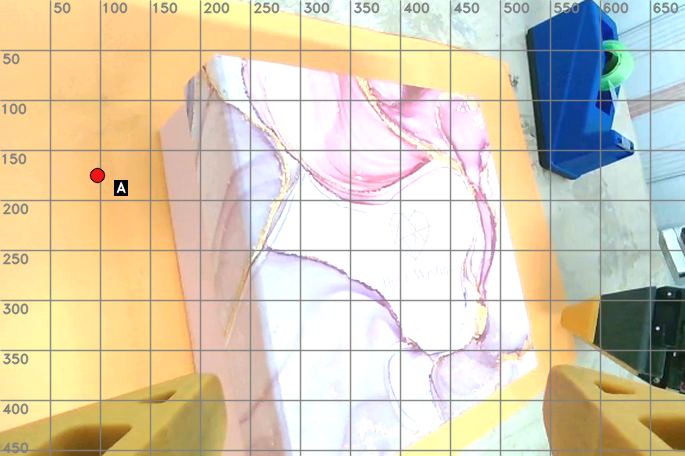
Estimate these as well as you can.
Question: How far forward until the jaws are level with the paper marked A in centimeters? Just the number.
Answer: 10.3

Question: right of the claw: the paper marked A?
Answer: nope

